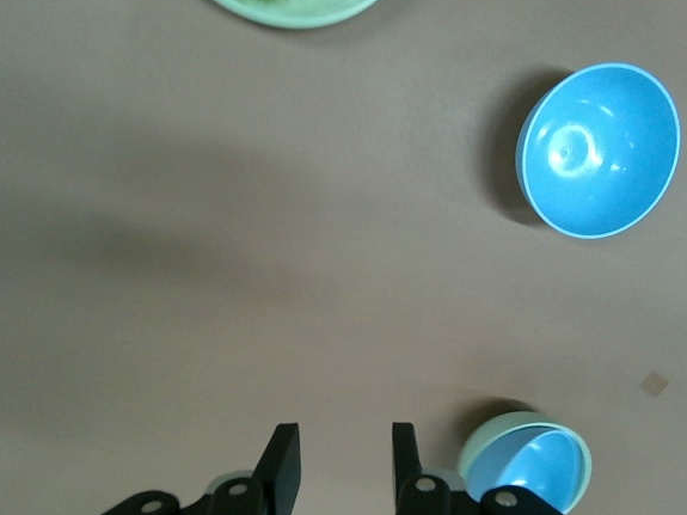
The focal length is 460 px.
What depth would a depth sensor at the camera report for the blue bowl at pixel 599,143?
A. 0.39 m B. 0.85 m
A

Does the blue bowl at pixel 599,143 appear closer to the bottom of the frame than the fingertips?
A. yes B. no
B

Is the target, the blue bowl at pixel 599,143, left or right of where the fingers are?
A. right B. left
A

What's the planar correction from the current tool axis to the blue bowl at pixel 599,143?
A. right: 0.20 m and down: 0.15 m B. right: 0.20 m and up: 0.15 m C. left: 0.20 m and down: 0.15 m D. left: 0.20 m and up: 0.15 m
B

